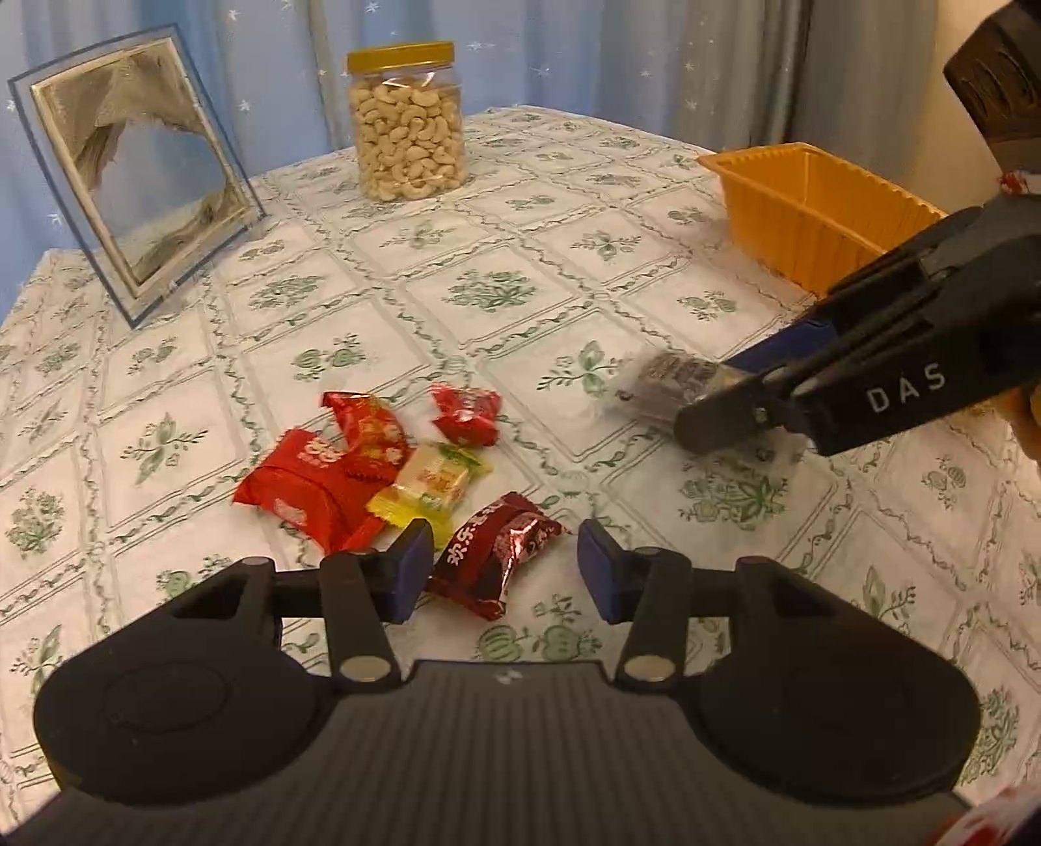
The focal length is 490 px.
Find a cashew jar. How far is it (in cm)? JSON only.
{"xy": [407, 131], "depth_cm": 34.7}
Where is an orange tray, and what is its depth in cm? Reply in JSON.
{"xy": [800, 220], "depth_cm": 24.8}
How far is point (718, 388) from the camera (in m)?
0.17
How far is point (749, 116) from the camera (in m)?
1.02
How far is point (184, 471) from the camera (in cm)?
19.1
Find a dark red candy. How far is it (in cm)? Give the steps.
Position in the image: (497, 554)
Edges: (456, 530), (514, 572)
Span in pixels = sqrt((514 - 456)^2 + (572 - 530)^2) = 72 px
True span: about 2.4 cm
Depth = focal length * true span / span in pixels = 490 * 2.4 / 72 = 16.3 cm
